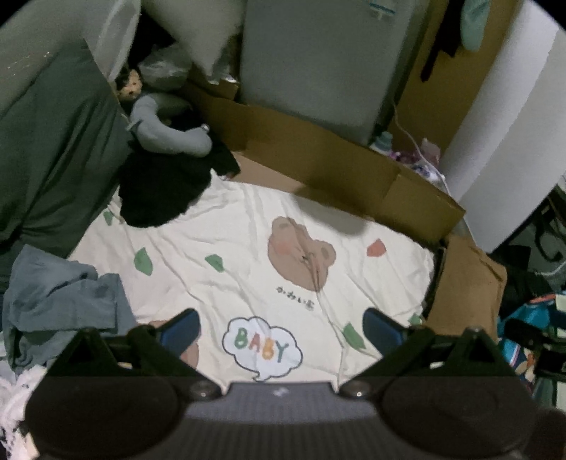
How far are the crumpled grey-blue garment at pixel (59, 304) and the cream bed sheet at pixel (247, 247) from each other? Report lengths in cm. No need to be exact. 49
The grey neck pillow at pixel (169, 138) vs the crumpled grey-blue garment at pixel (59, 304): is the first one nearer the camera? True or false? False
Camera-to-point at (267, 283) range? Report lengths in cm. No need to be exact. 64
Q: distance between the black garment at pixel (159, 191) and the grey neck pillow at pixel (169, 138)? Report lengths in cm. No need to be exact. 15
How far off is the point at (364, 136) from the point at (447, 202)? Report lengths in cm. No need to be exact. 32
